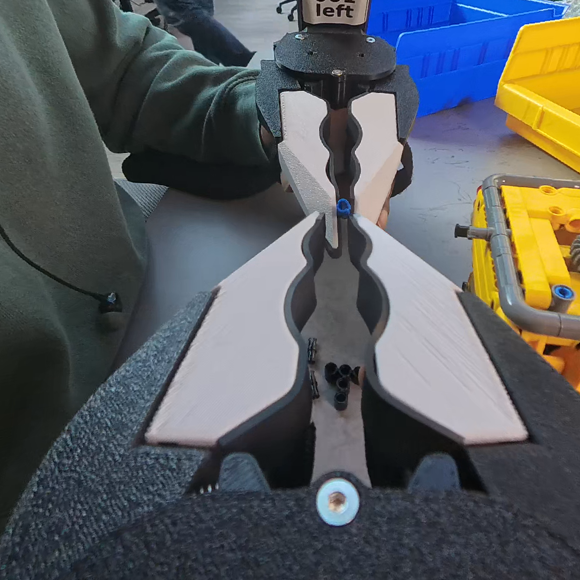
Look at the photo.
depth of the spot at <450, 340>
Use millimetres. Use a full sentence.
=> From where the picture was taken, the spot at <450, 340> is about 79 millimetres away.
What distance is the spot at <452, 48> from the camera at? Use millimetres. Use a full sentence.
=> The spot at <452, 48> lies at roughly 383 millimetres from the camera.
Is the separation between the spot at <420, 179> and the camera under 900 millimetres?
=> yes
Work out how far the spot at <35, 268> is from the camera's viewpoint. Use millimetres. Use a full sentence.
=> The distance between the lens and the spot at <35, 268> is 213 millimetres.
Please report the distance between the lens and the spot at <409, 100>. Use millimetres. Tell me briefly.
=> The depth of the spot at <409, 100> is 194 millimetres.
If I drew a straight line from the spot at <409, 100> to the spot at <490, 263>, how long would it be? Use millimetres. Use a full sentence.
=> The spot at <490, 263> lies at a distance from the spot at <409, 100> of about 110 millimetres.
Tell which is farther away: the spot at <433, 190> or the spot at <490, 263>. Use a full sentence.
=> Comparing how far the spot at <433, 190> and the spot at <490, 263> are from the camera, the farther is the spot at <433, 190>.
